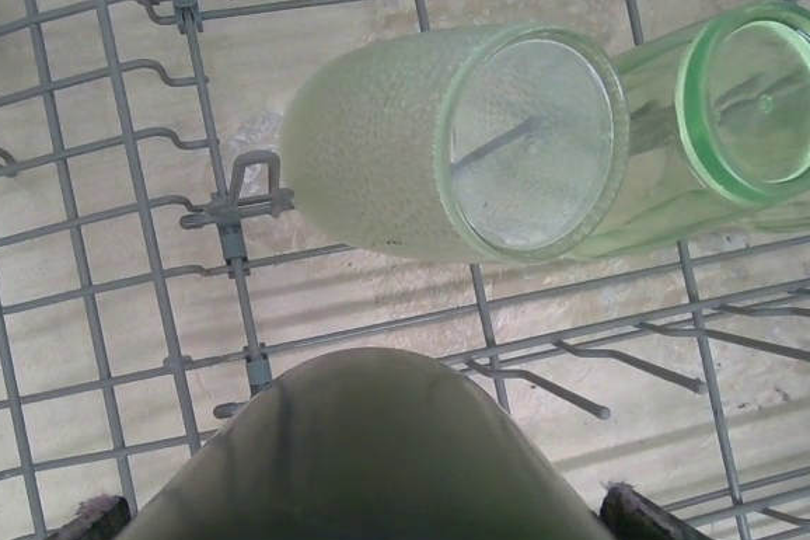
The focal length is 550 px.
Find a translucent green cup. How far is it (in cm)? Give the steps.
Pixel: (718, 90)
Endpoints: (688, 27), (688, 234)
Apparent size = 234 - 27 = 207 px
Physical size ≈ 6.9 cm
Distance = focal length · physical size / apparent size = 550 · 6.9 / 207 = 18.3 cm
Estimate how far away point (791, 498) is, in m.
0.306
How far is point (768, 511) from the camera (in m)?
0.305
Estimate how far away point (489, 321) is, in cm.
26.8
